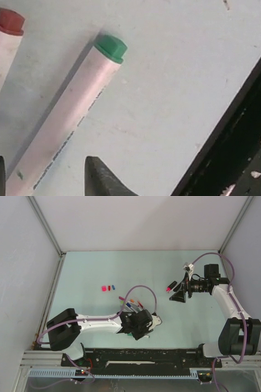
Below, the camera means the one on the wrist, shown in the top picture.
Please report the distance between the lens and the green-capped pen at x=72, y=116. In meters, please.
About 0.16 m.
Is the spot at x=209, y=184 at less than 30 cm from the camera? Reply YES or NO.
YES.
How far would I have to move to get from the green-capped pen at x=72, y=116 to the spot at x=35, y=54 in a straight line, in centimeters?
About 3 cm.
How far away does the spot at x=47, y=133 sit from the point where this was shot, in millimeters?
About 159 mm.
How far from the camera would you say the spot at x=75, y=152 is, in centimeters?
About 17 cm.
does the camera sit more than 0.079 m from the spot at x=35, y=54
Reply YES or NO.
YES.
